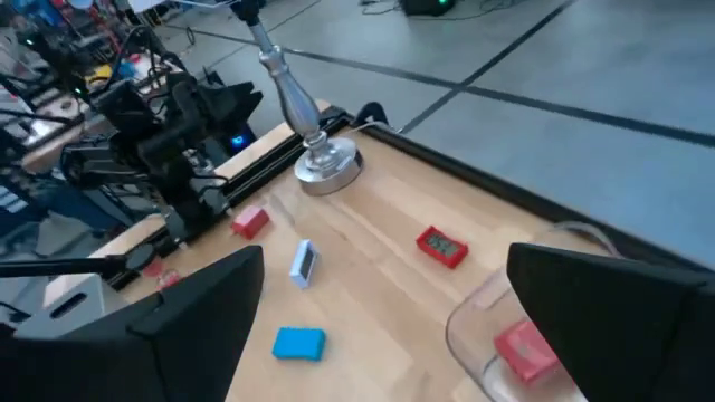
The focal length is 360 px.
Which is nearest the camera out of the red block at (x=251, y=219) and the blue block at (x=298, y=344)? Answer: blue block
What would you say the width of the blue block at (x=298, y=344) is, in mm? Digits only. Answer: 33
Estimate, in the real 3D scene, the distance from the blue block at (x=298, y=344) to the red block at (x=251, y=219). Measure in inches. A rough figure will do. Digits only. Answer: 11
